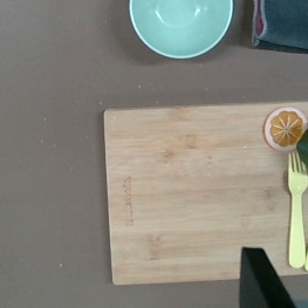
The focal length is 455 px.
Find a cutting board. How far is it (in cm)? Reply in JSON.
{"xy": [231, 191], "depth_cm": 59.7}
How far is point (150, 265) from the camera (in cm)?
60.7
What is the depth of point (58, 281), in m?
0.621
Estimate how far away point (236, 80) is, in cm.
59.3
